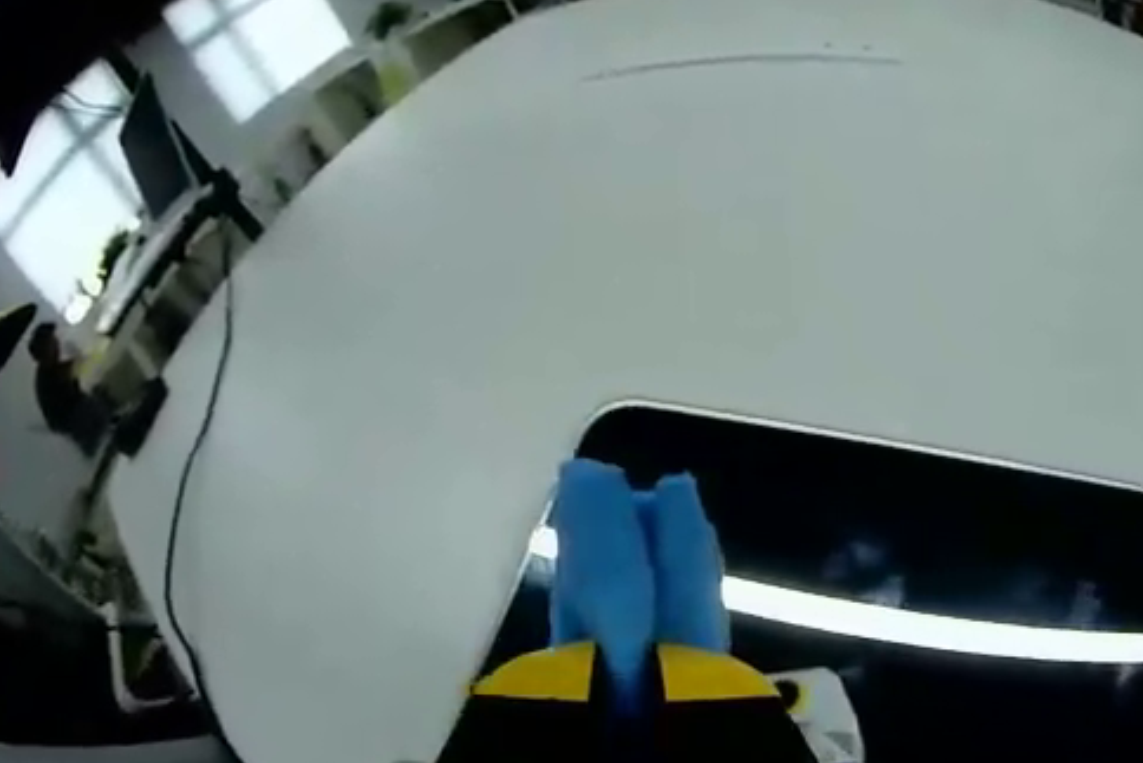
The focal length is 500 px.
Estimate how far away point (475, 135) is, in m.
0.409
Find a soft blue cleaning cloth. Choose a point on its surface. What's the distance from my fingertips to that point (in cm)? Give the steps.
Where the fingertips would meet: at (642, 626), depth ≈ 12.8 cm
Soft blue cleaning cloth: at (638, 553), depth ≈ 11.2 cm
Forward = object depth - fingertip depth = 11.2 - 12.8 = -1.6 cm
Right of the fingertips ≈ -0.3 cm
Down from the fingertips ≈ -2.5 cm
Straight-line distance = √(forward² + right² + down²) = √((-1.6)² + (-0.3)² + (-2.5)²) = 3.0 cm
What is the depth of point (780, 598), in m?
0.124
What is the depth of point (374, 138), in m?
0.588
